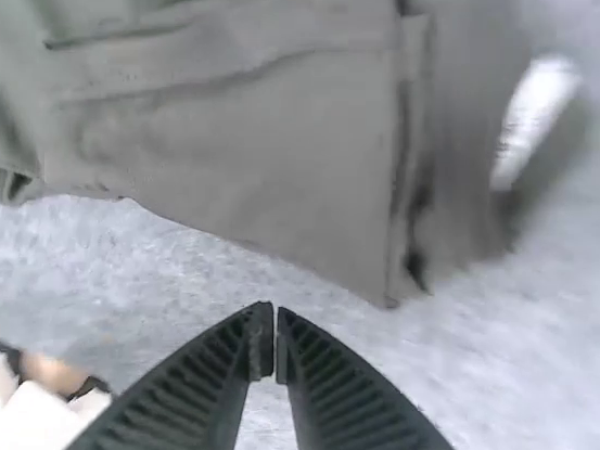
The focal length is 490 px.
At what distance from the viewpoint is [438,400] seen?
0.245 m

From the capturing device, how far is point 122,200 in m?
0.206

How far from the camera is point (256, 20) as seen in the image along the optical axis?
169 mm

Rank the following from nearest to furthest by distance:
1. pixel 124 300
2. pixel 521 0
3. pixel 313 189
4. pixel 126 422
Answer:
pixel 126 422 < pixel 521 0 < pixel 313 189 < pixel 124 300

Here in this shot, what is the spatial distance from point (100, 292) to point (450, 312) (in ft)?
0.530

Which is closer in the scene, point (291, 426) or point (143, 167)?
point (143, 167)

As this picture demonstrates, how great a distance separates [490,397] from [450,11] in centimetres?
18.2

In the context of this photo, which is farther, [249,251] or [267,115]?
[249,251]

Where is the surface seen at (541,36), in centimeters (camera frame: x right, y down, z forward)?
(8.0, -6.3, 16.4)

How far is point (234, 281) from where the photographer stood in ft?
0.724

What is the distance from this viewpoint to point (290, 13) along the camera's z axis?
0.548 feet

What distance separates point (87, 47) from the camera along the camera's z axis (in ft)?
0.585

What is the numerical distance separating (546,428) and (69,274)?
24.8 cm

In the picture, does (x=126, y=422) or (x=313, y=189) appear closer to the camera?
(x=126, y=422)

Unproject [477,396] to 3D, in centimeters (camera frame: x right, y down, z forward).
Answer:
(8.9, 8.6, 24.2)

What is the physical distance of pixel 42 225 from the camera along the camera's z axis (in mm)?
214

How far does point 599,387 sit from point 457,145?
0.150 m

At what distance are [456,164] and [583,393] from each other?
143 mm

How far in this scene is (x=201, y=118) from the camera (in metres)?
0.183

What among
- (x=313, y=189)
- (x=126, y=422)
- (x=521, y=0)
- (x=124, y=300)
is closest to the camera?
(x=126, y=422)

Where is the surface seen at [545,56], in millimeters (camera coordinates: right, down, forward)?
(83, -57, 167)

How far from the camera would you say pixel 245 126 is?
0.182 m

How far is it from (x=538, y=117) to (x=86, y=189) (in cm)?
17.6
